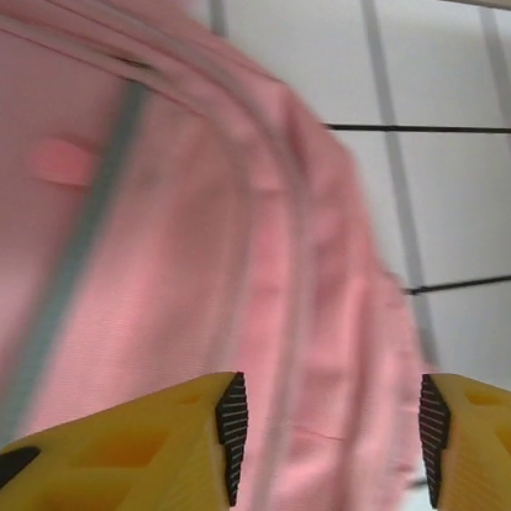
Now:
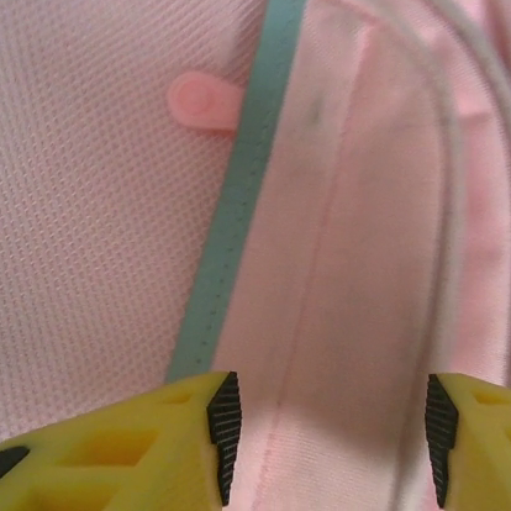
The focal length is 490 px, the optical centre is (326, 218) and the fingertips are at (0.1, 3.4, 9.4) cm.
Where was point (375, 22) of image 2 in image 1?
[201, 117]
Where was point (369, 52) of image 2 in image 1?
[194, 138]
